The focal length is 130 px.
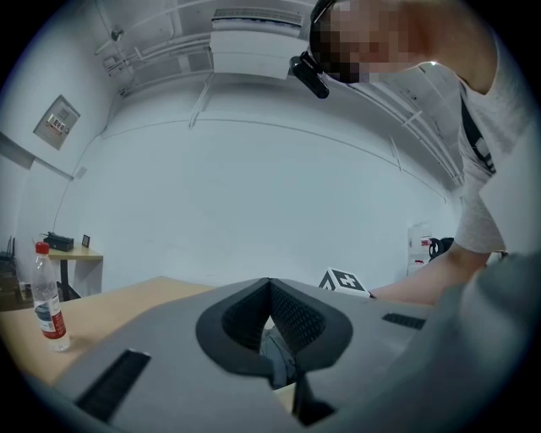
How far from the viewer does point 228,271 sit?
0.801 metres

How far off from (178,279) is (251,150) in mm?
1145

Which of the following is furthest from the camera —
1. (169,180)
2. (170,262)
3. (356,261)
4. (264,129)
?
(264,129)

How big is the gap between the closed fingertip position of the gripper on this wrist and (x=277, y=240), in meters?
0.790

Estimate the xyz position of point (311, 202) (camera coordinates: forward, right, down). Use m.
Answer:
(0.986, 0.332, -0.105)

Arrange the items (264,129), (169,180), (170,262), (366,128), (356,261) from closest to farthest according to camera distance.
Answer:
(170,262) → (169,180) → (356,261) → (264,129) → (366,128)

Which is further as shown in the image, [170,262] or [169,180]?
[169,180]

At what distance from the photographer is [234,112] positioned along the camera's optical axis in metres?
1.123

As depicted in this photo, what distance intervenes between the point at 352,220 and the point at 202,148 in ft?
4.777

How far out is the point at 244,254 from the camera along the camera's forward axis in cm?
83.9

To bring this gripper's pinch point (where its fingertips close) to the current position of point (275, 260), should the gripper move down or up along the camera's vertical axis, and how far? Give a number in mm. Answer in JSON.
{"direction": "down", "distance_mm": 255}

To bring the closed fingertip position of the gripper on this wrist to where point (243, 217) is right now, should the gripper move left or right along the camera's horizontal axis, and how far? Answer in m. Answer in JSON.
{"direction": "left", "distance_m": 0.191}

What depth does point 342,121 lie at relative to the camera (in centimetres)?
132.3

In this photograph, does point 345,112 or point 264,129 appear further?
point 345,112

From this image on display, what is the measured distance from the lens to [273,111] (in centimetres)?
118.9

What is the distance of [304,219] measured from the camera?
949 mm

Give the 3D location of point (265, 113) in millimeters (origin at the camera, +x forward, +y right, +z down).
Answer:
(1162, -51, -1101)

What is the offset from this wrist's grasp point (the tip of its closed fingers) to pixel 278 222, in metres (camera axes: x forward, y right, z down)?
(0.806, 0.055, -0.002)

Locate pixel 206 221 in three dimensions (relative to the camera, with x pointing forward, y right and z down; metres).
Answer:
(0.847, -0.445, 0.044)

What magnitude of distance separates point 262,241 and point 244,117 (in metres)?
1.185

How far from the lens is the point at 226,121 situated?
1047mm

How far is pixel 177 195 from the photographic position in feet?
2.799

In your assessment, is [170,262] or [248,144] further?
[248,144]

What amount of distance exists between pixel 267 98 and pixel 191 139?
3.436ft

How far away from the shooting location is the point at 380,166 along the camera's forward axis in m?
1.226

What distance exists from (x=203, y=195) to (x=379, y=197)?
1.681 metres

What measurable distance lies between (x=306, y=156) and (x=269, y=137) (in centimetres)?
38.0
